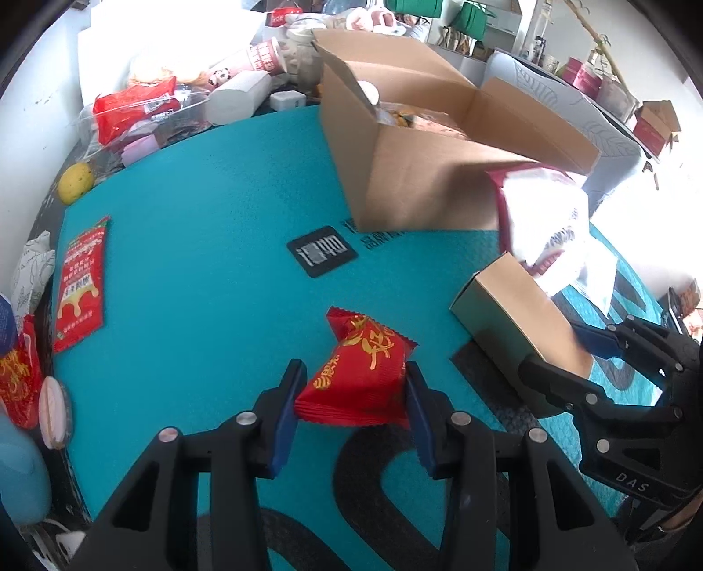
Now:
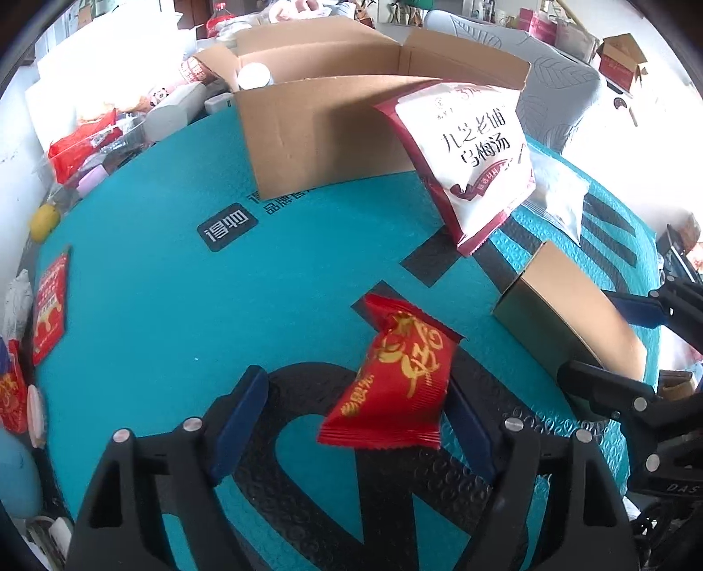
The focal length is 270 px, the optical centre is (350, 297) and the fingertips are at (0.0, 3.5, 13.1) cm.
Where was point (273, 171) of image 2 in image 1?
[382, 209]
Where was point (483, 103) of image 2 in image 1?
[566, 196]
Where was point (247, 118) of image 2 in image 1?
[383, 155]
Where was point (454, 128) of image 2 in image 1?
[539, 213]
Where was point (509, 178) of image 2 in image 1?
[563, 263]
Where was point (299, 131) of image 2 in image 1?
[421, 179]
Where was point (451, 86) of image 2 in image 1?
[547, 173]
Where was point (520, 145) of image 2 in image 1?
[582, 240]
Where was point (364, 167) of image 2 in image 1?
[453, 220]
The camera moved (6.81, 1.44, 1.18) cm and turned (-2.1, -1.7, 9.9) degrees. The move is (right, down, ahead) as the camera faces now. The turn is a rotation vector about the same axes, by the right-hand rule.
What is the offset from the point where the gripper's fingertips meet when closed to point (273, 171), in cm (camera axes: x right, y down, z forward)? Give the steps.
Same point in image 1: (382, 209)
Lens distortion: too large to triangulate
Depth ~ 16.6 cm
Right of the camera ~ -5.3 cm
Down from the camera ~ -8.6 cm
Offset = (right, down, depth) - fingertips = (-5.3, -8.6, 16.6) - (0.0, 3.5, 13.1) = (-5.3, -12.1, 3.5) cm
Between the fingers? no
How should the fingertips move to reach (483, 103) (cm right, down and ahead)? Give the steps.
Same point in image 1: (566, 196)
Lens distortion: too large to triangulate
Depth ~ 12.1 cm
Right of the camera ~ 8.3 cm
Down from the camera ~ -12.1 cm
Offset = (right, down, depth) - fingertips = (8.3, -12.1, 12.1) - (0.0, 3.5, 13.1) = (8.3, -15.6, -1.0) cm
Between the fingers? no
